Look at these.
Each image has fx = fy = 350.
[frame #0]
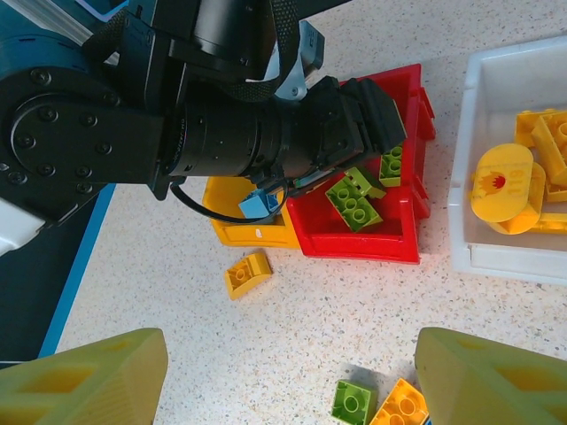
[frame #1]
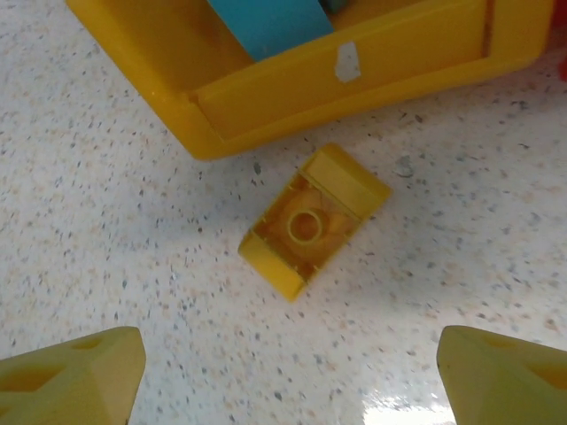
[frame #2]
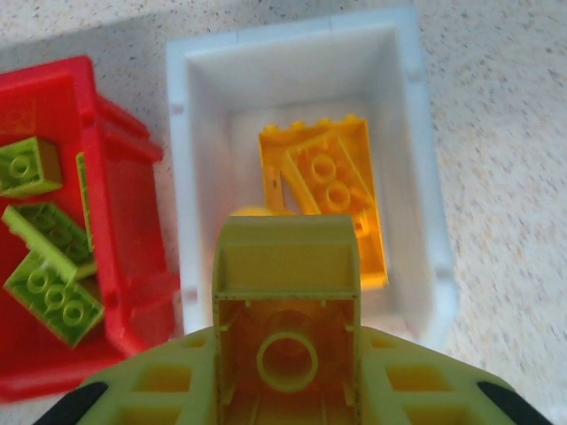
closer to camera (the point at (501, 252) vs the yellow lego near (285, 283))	yellow lego near (285, 283)
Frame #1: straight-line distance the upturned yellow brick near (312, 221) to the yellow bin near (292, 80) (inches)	2
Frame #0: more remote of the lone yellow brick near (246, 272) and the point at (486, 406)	lone yellow brick near (246, 272)
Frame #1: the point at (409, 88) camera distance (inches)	4
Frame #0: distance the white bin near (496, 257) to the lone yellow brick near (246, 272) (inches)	11
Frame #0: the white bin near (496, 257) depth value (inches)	10
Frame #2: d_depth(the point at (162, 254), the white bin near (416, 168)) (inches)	3
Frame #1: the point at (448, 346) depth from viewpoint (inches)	3
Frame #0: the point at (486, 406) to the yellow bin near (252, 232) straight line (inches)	14
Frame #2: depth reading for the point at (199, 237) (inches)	6
